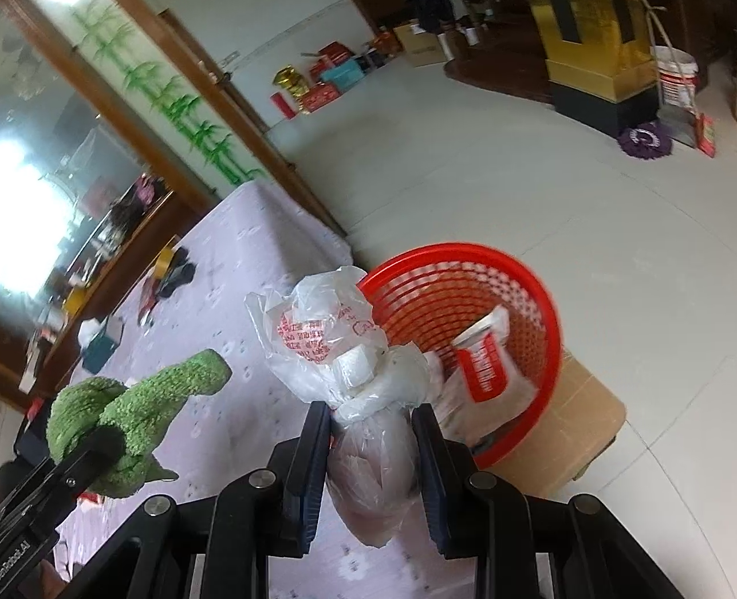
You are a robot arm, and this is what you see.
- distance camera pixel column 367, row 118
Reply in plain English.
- Looks like 2656 mm.
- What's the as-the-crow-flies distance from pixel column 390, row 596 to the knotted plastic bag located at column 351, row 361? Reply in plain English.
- 201 mm or so.
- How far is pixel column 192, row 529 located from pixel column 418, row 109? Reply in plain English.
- Roughly 2744 mm in a straight line.
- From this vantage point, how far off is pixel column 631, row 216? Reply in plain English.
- 1040 mm from the camera.
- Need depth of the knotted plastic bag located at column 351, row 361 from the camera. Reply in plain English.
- 102 mm.
